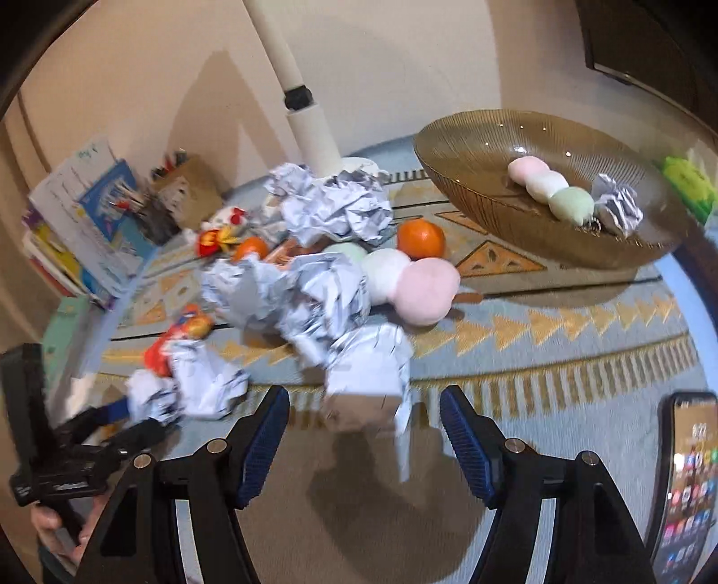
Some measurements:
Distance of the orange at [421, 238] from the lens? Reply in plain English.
Seen from the camera, the orange at [421, 238] lies at a depth of 19cm.
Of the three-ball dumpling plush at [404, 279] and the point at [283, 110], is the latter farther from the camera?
Yes.
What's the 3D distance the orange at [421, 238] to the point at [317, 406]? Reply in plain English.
The point at [317, 406] lies at a distance from the orange at [421, 238] of about 13cm.
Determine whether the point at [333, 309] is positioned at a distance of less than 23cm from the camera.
Yes.
